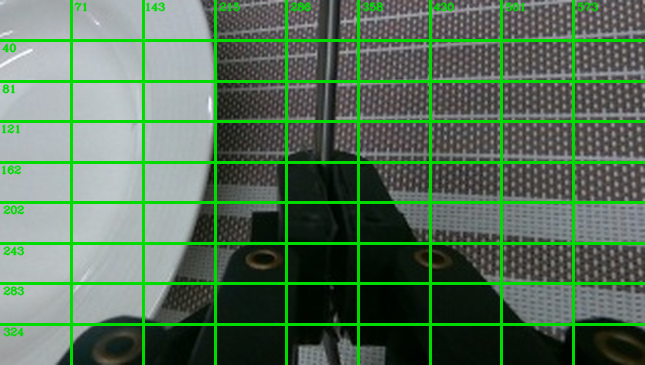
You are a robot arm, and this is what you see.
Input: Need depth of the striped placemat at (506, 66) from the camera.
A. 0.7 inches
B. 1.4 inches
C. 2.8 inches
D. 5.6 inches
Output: D
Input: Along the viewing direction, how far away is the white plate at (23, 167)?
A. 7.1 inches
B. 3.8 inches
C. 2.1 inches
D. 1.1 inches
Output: A
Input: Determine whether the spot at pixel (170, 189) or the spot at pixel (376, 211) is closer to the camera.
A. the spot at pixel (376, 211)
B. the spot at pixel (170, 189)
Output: A
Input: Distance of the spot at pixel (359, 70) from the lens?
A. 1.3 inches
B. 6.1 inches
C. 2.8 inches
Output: B
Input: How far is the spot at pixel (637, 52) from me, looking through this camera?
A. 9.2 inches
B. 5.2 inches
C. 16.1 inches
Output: B
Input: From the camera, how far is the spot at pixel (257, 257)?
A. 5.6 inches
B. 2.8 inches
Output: B
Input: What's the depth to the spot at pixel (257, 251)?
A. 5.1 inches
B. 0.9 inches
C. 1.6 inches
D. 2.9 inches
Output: D
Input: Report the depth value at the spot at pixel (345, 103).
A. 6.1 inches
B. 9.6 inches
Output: A
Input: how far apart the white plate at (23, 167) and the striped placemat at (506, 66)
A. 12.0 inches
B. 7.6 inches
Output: B
